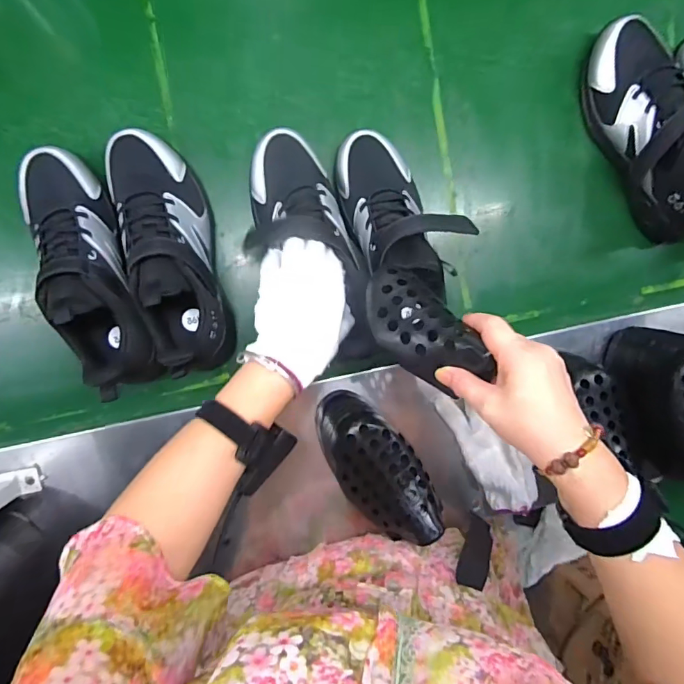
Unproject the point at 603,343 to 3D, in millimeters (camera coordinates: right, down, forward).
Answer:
(353, 2, 615)

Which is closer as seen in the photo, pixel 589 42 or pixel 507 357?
pixel 507 357

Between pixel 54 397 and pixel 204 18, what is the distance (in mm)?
511

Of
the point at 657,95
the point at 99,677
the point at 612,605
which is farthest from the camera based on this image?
the point at 657,95

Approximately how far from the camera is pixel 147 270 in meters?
0.467

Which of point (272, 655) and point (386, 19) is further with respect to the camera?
point (386, 19)

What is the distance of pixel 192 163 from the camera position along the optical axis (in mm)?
565

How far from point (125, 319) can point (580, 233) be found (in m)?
0.595

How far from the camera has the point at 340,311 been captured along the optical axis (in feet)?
1.496

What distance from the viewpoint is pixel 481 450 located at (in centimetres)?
58.8

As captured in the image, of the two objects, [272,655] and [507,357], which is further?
[507,357]

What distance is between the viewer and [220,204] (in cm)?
57.2

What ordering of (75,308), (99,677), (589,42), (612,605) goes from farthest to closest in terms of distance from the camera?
(589,42) → (75,308) → (612,605) → (99,677)

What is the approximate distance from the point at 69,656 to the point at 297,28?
2.178 ft

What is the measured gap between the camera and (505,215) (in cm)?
61.6

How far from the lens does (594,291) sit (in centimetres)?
63.7

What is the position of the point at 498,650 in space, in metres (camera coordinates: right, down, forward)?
(0.095, 0.188, 0.277)

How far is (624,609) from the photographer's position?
12.39 inches

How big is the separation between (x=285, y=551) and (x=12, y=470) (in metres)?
0.356

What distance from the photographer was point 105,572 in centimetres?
30.0

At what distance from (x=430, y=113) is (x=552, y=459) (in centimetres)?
46.9

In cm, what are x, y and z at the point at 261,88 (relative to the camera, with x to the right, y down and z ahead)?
(-10.1, -32.0, 57.4)

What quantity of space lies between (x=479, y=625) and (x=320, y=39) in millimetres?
670
